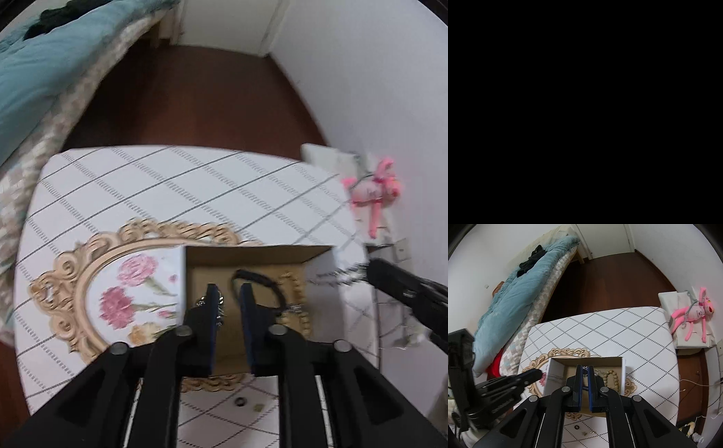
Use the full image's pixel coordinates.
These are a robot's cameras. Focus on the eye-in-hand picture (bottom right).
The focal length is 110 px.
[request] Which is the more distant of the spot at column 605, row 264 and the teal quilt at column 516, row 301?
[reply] spot at column 605, row 264
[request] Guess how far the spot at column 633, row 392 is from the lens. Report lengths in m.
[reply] 0.209
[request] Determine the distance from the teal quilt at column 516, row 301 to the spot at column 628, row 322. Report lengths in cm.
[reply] 52.4
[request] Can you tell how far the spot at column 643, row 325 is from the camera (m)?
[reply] 0.270
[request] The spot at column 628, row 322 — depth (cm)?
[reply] 29.2
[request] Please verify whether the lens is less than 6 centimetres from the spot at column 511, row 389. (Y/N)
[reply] N
